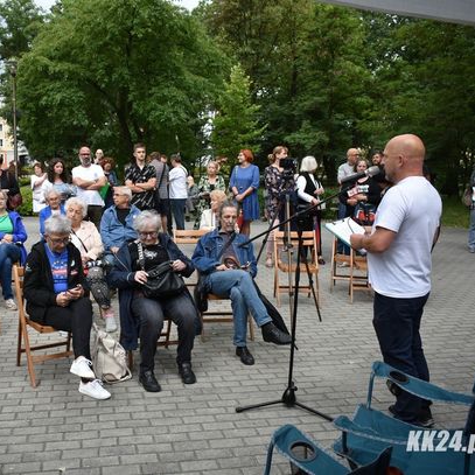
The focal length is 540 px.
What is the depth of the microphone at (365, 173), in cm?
346.7
